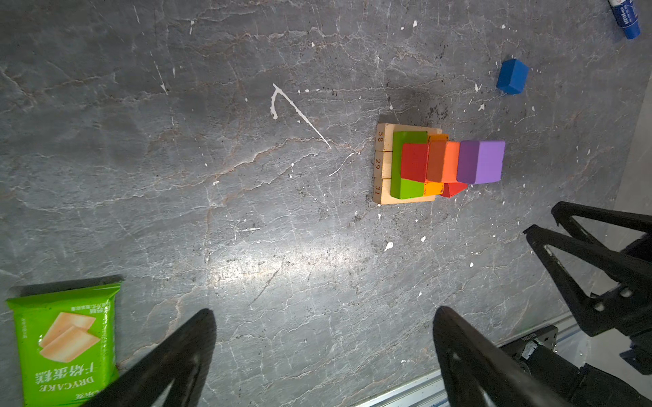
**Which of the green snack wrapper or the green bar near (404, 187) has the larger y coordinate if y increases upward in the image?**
the green bar

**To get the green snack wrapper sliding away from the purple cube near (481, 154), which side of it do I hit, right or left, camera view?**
right

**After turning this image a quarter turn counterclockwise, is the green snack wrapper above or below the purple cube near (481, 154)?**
below

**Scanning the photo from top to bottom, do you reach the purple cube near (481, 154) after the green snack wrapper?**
no

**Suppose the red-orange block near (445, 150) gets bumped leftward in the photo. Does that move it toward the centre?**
yes

